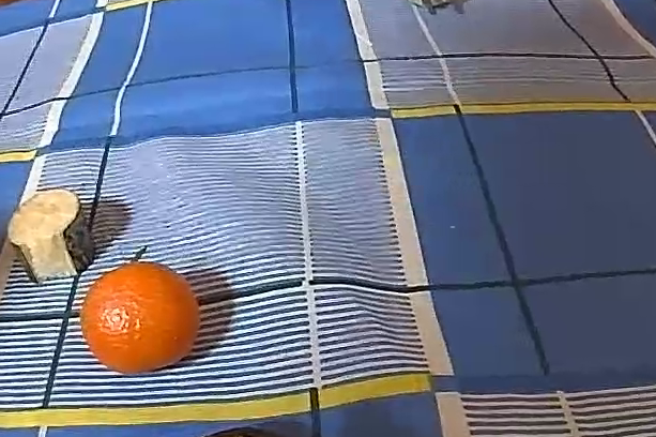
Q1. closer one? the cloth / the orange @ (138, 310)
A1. orange

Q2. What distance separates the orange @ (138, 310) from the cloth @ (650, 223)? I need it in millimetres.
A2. 201

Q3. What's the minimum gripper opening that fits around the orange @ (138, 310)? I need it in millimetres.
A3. 39

